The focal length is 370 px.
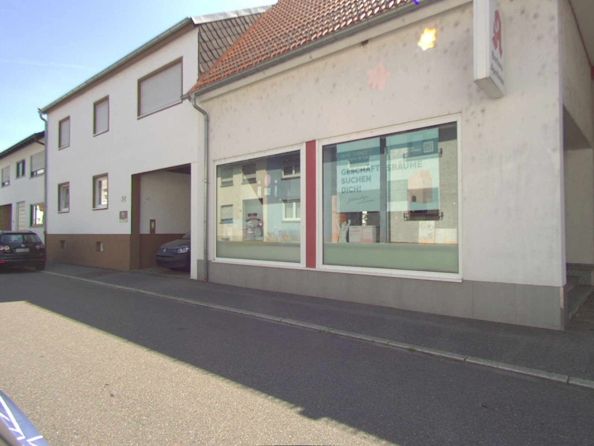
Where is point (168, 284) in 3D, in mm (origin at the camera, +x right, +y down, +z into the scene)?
(-3613, 1686, 10470)

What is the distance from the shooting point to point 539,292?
5.35 meters

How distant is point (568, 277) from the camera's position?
5214 millimetres

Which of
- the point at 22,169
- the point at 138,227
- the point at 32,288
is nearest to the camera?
the point at 32,288

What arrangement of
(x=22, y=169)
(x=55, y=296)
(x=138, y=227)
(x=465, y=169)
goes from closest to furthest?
(x=465, y=169) < (x=55, y=296) < (x=138, y=227) < (x=22, y=169)

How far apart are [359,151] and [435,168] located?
62.0 inches

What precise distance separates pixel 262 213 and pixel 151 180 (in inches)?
244

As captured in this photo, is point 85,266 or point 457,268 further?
point 85,266

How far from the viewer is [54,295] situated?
9165mm

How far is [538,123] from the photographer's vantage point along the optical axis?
5.39 metres

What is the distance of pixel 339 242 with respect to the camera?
781cm

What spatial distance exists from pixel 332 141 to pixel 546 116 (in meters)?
3.77

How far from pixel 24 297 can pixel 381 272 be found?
8.15 m

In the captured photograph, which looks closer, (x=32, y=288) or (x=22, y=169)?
(x=32, y=288)

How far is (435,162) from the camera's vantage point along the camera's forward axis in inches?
254

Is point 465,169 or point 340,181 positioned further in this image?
point 340,181

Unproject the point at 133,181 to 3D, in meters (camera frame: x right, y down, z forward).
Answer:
(-5.88, -1.44, 13.36)

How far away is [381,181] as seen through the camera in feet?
23.4

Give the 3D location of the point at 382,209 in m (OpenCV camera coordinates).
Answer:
(1.65, -0.25, 7.12)

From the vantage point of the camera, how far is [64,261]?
17.1 metres

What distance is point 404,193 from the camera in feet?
22.3

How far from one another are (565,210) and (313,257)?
453cm

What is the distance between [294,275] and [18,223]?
23.8 metres
